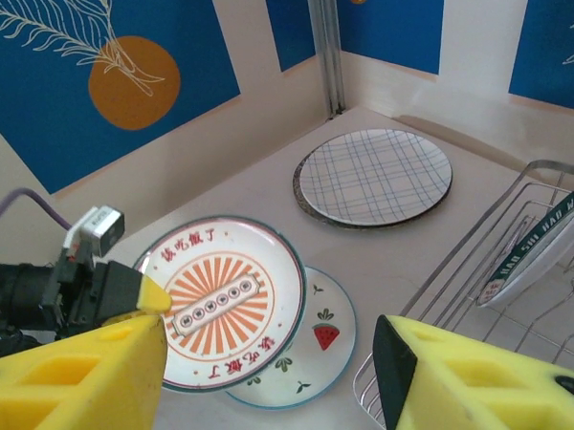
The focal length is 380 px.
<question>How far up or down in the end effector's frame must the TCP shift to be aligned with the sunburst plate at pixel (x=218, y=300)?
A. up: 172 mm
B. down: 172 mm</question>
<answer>B.</answer>
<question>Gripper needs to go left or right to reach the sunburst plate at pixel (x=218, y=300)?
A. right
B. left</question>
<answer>B.</answer>
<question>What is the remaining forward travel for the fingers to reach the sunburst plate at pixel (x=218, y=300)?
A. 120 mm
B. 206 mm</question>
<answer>B.</answer>
